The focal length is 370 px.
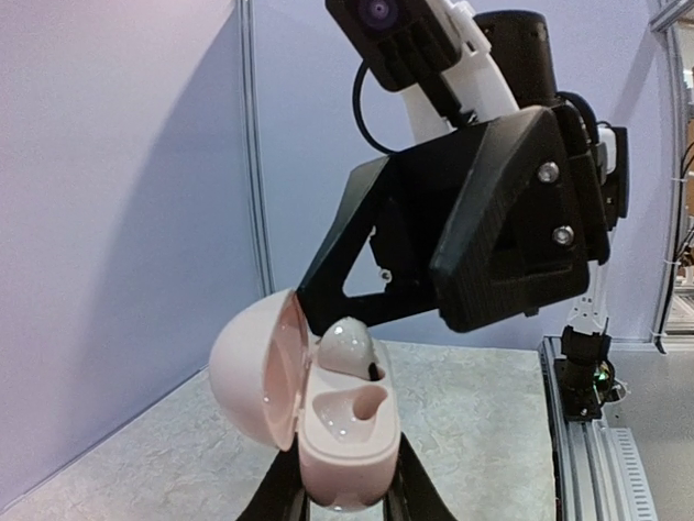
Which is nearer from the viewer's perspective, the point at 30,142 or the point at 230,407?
the point at 230,407

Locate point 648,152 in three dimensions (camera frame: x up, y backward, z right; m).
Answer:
(0.229, -0.599, 0.645)

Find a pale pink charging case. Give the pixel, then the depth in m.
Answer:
(342,435), 0.069 m

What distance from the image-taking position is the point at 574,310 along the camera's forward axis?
0.527 metres

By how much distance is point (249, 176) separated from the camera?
95.5 cm

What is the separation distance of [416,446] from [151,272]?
0.572 meters

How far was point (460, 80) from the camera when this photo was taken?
13.5cm

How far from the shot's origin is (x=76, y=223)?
50.5 centimetres

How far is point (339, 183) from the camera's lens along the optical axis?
88.9cm

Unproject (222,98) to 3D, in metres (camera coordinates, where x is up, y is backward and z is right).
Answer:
(0.399, -0.830, -0.306)

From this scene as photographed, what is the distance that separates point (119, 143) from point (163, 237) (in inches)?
8.29

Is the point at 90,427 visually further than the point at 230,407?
Yes

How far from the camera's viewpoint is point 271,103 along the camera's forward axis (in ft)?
2.965

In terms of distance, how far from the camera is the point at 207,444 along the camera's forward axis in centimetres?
53.4

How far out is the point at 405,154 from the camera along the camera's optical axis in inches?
5.70

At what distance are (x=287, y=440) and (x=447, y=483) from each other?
1.557ft

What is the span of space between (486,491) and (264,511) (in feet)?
1.553

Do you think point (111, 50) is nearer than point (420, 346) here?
Yes
